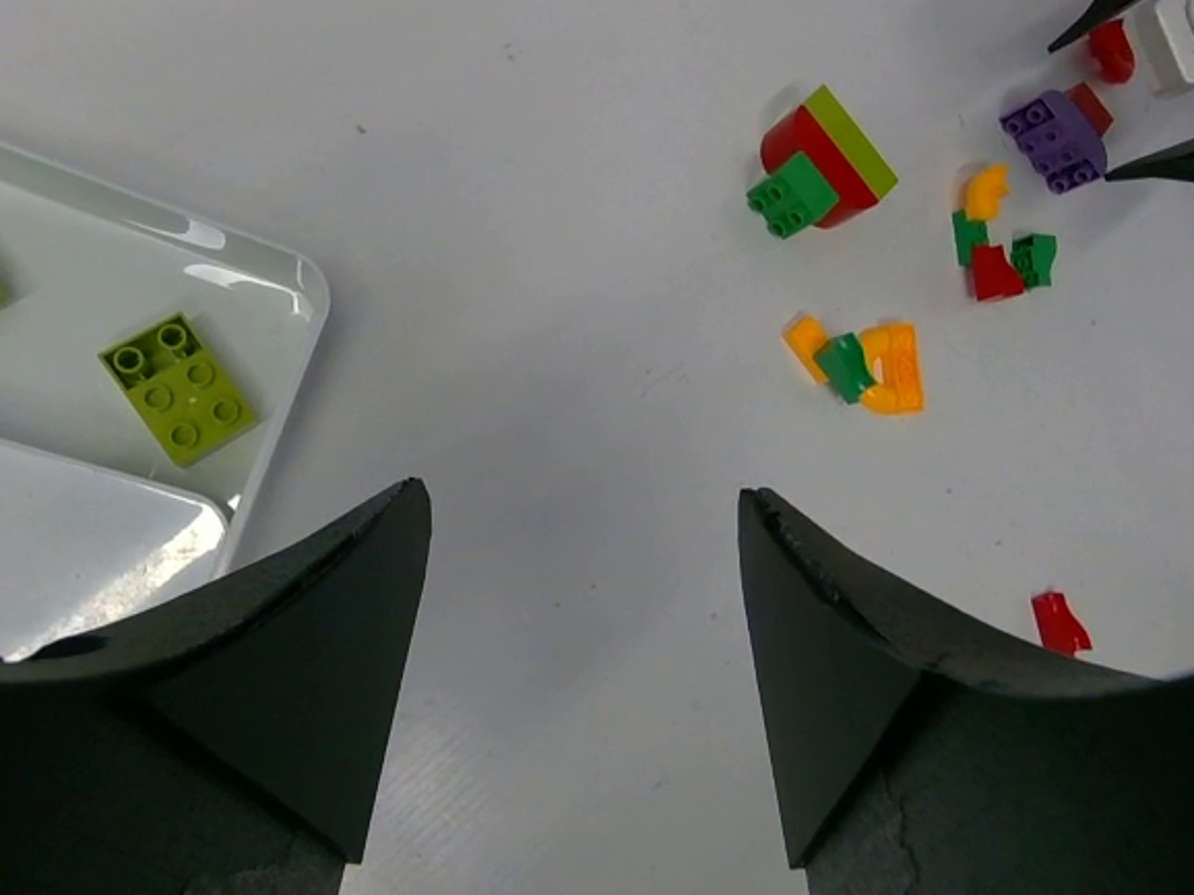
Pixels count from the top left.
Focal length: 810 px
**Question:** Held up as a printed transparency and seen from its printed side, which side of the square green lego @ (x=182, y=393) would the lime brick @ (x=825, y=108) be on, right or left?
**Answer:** right

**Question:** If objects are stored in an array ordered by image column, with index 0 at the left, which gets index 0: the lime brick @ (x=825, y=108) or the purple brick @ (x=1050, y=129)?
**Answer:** the lime brick

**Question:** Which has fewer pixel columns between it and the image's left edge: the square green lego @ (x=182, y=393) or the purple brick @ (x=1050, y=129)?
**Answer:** the square green lego

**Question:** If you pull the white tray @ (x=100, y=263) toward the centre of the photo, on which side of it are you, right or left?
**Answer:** right

